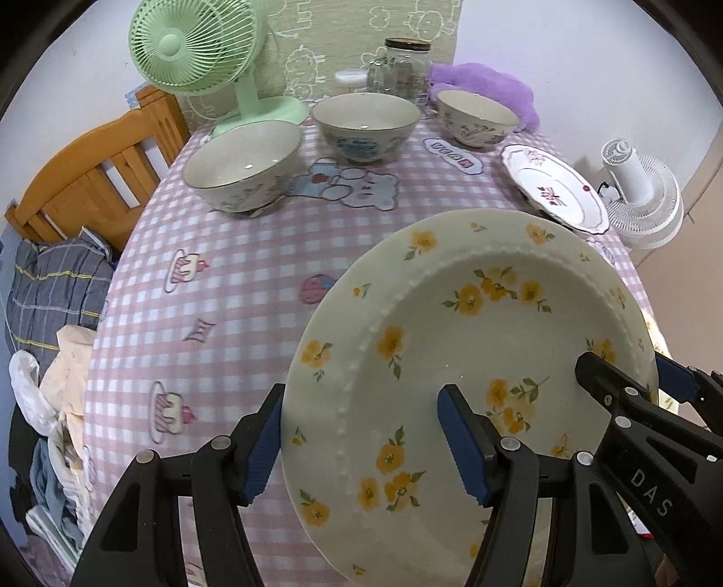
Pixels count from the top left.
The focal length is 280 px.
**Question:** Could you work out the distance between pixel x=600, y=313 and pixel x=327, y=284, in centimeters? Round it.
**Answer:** 20 cm.

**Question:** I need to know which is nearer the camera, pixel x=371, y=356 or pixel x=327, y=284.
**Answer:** Pixel x=371, y=356.

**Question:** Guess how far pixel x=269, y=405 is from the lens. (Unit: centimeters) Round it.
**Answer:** 9 cm.

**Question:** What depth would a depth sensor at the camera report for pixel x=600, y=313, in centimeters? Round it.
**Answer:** 11 cm.

